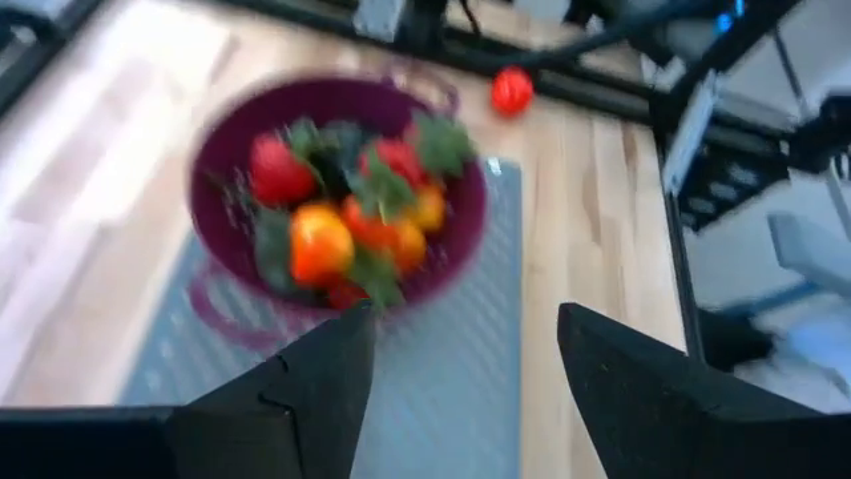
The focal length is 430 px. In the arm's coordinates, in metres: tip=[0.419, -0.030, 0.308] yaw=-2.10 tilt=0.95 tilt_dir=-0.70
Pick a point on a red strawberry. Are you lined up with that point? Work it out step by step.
Red strawberry: at (282, 173)
Spot straight below the gripper: (355, 461)
Error right in the picture ≈ -0.069 m
Error up in the picture ≈ 0.110 m
Picture right, in the arm's axes = (cos(yaw), sin(yaw)) = (cos(-2.10), sin(-2.10)) = (-0.505, -0.863)
Picture up, in the arm's axes = (-sin(yaw), cos(yaw)) = (0.863, -0.505)
Move = error right × picture right + error up × picture up = -0.069 × (-0.505, -0.863) + 0.110 × (0.863, -0.505) = (0.130, 0.004) m
Goal = tip + move = (0.419, -0.030) + (0.130, 0.004) = (0.549, -0.026) m
Length of the move = √(0.130² + 0.004²) = 0.130 m
Lined up (within 0.02 m)? 0.130 ≥ 0.02, so no
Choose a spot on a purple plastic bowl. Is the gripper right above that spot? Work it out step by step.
Purple plastic bowl: at (326, 99)
Spot straight below the gripper: (355, 461)
Error right in the picture ≈ -0.055 m
Error up in the picture ≈ 0.177 m
Picture right, in the arm's axes = (cos(yaw), sin(yaw)) = (cos(-2.10), sin(-2.10)) = (-0.505, -0.863)
Picture up, in the arm's axes = (-sin(yaw), cos(yaw)) = (0.863, -0.505)
Move = error right × picture right + error up × picture up = -0.055 × (-0.505, -0.863) + 0.177 × (0.863, -0.505) = (0.181, -0.042) m
Goal = tip + move = (0.419, -0.030) + (0.181, -0.042) = (0.600, -0.072) m
Length of the move = √(0.181² + (-0.042)²) = 0.186 m
Lined up (within 0.02 m)? 0.186 ≥ 0.02, so no
